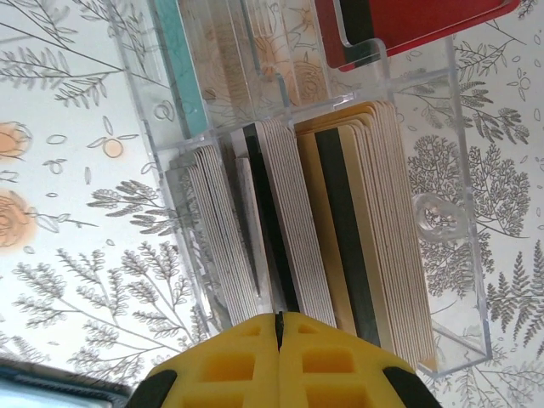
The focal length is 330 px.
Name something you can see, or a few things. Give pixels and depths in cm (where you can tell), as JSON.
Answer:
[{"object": "credit cards", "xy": [340, 239], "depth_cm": 10.8}, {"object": "red card", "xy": [408, 20]}, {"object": "clear rack", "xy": [438, 213]}, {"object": "teal card", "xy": [183, 76], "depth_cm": 17.1}]

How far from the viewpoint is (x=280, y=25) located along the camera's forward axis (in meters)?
0.180

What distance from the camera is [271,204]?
11.1cm

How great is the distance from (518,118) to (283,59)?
170 millimetres

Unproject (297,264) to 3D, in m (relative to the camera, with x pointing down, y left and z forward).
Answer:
(0.020, -0.008, 0.111)

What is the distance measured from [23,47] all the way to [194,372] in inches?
6.78

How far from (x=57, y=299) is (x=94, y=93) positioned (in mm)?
107

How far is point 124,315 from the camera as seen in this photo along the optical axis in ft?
0.587

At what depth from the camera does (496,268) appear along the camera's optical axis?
0.775 ft

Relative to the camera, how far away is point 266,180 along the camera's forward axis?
0.111 meters

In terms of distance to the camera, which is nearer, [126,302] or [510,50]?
[126,302]

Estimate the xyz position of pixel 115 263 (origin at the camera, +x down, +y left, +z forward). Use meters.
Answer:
(0.032, 0.084, 0.175)

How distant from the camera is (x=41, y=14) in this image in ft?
0.503

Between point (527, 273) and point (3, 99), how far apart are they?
343 mm

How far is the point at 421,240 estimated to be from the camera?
0.218 m

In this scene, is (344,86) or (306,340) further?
(344,86)

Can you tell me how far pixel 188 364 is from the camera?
0.065 m

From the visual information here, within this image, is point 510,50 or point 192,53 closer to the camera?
point 192,53
